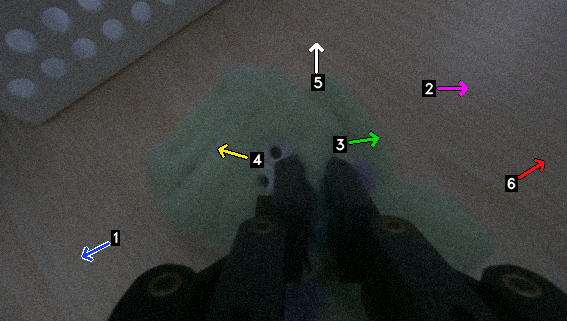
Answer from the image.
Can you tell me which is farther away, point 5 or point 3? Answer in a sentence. Of point 5 and point 3, the more distant from the viewpoint is point 5.
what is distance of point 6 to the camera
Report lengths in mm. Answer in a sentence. From where the picture was taken, point 6 is about 119 mm away.
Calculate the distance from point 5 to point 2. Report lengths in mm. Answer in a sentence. The real-world distance between point 5 and point 2 is approximately 76 mm.
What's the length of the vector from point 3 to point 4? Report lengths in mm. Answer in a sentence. The distance from point 3 to point 4 is 70 mm.
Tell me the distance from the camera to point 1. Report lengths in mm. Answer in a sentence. The distance from the camera to point 1 is 119 mm.
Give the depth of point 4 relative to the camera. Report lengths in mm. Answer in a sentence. The distance between the camera and point 4 comes out to 128 mm.
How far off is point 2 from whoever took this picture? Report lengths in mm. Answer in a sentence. From where the picture was taken, point 2 is about 135 mm away.
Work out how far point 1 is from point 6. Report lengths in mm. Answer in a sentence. The distance from point 1 to point 6 is 194 mm.
